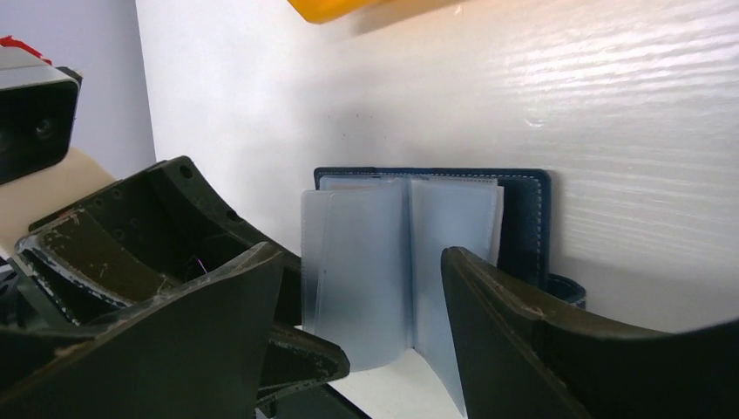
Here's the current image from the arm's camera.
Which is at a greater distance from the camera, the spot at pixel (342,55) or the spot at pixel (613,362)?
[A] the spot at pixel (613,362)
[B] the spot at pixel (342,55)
B
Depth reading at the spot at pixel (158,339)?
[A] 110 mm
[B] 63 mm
B
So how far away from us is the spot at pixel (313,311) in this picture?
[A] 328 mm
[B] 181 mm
B
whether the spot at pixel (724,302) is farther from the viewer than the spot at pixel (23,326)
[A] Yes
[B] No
B
